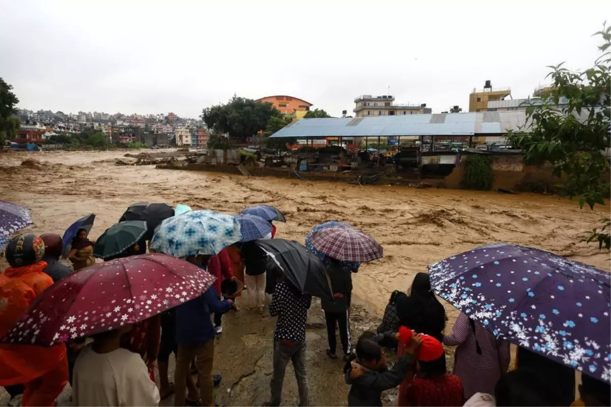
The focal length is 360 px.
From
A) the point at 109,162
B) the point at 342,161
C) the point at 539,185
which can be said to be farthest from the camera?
the point at 109,162

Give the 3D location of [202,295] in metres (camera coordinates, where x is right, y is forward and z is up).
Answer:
(-0.77, 2.71, -0.69)

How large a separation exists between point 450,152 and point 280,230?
11718 mm

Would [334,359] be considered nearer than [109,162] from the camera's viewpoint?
Yes

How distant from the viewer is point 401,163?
19.5 m

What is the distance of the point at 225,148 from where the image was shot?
4041 centimetres

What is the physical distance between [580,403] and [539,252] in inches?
34.3

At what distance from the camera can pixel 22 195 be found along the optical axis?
1633cm

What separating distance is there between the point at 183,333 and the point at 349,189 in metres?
16.1

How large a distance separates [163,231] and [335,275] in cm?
172

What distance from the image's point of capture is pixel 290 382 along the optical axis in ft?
11.3

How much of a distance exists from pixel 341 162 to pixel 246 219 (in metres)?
17.4

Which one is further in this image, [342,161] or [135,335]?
[342,161]

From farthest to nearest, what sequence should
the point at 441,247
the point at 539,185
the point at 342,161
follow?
the point at 342,161 → the point at 539,185 → the point at 441,247

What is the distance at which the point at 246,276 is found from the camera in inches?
192

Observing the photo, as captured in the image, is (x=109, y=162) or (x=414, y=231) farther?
(x=109, y=162)

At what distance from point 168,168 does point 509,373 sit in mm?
28775

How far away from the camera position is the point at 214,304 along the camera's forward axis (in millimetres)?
2730

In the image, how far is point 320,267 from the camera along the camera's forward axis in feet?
9.38

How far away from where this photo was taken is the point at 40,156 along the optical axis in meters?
42.8

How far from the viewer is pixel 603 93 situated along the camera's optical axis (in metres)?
2.58

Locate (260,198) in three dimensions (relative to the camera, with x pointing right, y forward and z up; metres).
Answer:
(-2.03, 16.27, 0.22)

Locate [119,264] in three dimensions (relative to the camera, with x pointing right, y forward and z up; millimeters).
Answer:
(-1076, 2088, -352)
